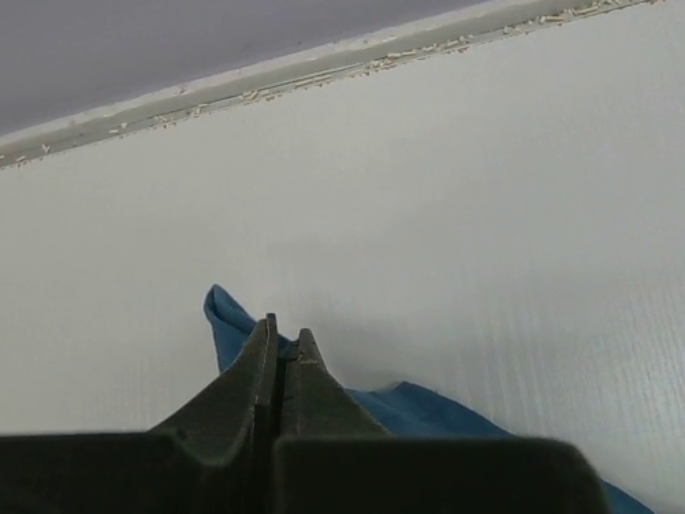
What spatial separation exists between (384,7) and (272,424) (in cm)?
21.4

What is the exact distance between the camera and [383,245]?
0.746ft

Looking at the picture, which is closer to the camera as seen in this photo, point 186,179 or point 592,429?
point 592,429

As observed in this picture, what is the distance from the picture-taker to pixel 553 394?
0.199 m

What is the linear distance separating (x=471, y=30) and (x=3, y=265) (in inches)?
10.24

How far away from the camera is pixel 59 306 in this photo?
0.257 metres

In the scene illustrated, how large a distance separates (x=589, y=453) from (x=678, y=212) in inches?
3.74

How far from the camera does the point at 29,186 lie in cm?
28.0

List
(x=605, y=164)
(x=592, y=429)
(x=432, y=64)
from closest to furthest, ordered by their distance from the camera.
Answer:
(x=592, y=429) < (x=605, y=164) < (x=432, y=64)

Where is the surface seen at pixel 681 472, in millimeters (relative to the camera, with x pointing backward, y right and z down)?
(-185, 116, 74)

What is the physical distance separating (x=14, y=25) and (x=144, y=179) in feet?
0.275

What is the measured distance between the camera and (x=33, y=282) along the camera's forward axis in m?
0.265

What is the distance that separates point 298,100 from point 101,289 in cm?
13.1

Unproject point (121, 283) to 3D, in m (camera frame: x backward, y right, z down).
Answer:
(-0.252, -0.107, 0.013)

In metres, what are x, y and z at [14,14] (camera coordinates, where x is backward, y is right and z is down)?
(-0.218, -0.137, -0.102)

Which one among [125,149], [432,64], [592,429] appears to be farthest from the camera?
[125,149]

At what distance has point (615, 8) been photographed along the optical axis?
230 millimetres

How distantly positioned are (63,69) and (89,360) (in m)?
0.142

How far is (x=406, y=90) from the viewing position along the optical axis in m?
0.242

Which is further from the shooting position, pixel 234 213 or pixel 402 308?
pixel 234 213

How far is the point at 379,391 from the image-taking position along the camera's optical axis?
0.691 ft

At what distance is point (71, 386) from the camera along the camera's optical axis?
246mm

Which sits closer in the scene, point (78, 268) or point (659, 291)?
point (659, 291)
